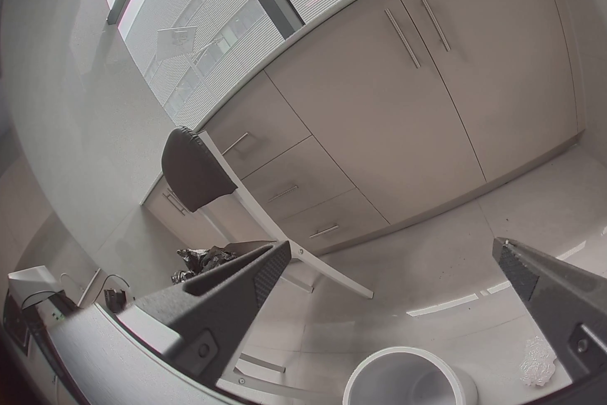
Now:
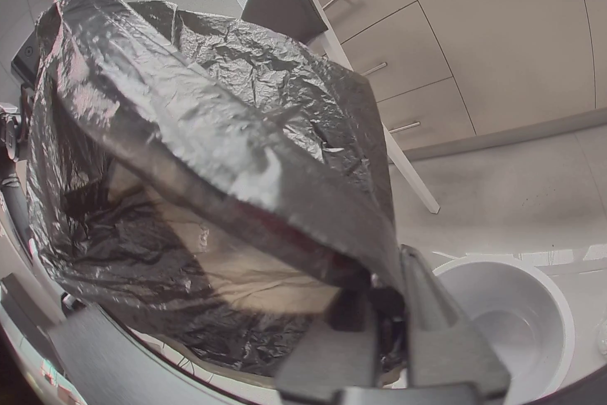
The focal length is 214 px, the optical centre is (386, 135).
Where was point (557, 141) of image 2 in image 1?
[462, 210]
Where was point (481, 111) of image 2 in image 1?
[388, 207]
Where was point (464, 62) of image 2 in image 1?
[362, 176]
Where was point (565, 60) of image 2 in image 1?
[447, 157]
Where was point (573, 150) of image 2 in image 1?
[476, 217]
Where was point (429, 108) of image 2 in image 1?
[344, 212]
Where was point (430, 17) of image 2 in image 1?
[325, 147]
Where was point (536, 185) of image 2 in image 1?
[449, 257]
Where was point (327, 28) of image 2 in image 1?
[236, 187]
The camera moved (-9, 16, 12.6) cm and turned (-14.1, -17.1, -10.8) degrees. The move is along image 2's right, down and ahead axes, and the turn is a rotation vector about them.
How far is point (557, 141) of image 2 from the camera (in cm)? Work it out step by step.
Match in image 1: (462, 210)
Lens distortion: too large to triangulate
Depth by eye ≈ 60.0 cm
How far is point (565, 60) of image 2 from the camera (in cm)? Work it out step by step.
Match in image 1: (447, 157)
Lens distortion: too large to triangulate
Depth by eye ≈ 42.7 cm
